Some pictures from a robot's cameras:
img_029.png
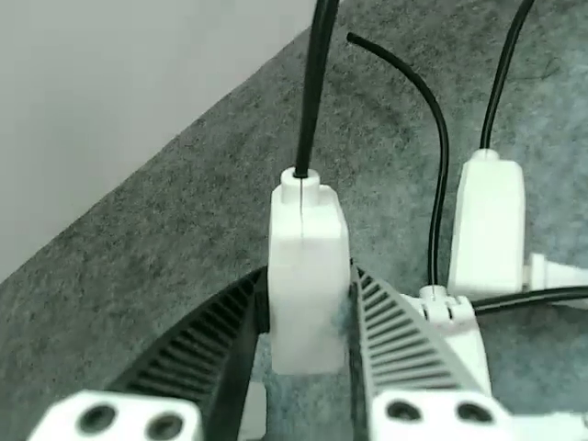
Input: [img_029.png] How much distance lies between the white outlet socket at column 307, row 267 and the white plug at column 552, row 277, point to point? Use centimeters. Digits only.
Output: 7.4
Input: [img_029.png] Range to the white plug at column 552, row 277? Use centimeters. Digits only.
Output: 12.4
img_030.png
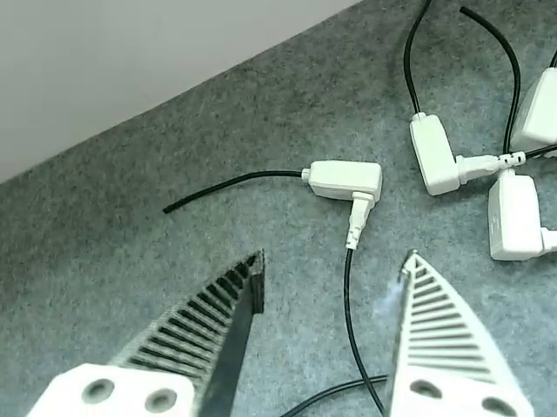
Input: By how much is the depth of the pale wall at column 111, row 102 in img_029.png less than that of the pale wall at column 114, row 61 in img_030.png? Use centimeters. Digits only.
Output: 10.1
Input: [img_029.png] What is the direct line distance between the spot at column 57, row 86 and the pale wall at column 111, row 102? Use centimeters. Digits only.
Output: 2.6
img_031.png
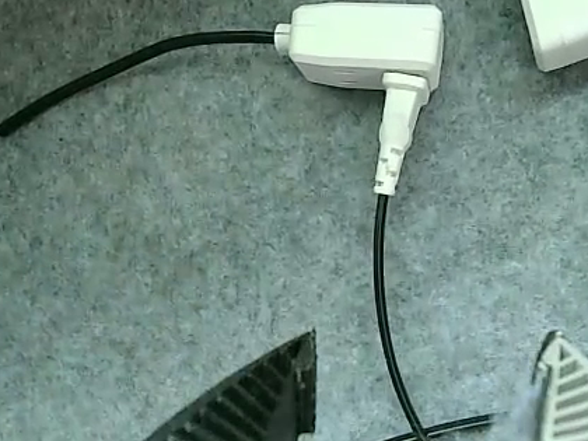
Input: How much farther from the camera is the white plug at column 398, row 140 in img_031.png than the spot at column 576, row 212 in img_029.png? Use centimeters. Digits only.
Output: 5.9
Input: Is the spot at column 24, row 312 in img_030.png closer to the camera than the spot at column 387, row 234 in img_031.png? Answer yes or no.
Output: No
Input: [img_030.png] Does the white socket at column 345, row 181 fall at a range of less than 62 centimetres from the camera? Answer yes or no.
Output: Yes
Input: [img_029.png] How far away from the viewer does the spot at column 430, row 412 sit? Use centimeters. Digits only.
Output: 7.3
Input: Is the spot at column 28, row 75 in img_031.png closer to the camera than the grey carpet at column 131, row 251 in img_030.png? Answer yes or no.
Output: Yes
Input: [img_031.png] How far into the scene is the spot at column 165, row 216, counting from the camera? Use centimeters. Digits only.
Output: 25.2
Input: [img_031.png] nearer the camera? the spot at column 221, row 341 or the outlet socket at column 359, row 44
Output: outlet socket at column 359, row 44
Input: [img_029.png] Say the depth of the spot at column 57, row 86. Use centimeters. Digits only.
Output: 19.5
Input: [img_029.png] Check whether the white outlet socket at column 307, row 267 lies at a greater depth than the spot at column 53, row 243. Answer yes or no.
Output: No
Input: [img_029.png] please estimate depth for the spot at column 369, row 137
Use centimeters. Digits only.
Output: 19.2
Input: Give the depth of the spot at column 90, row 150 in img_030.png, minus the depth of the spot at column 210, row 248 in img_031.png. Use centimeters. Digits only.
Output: 13.2
